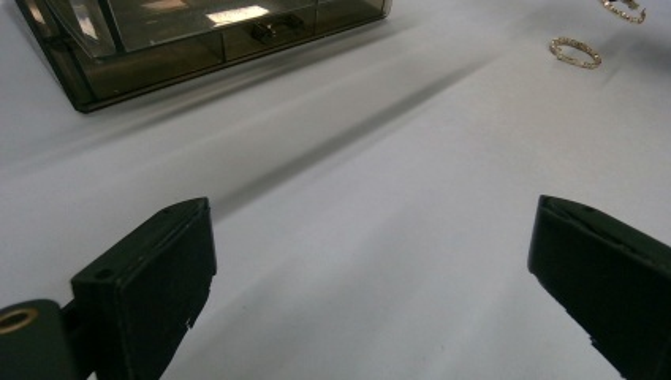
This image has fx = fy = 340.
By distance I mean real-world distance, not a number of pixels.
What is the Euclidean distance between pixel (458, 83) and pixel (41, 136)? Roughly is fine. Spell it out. twenty-four centimetres
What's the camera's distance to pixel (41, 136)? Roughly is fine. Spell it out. sixteen centimetres
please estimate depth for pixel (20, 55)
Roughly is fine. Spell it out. twenty centimetres
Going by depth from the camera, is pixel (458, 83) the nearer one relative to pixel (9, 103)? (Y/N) N
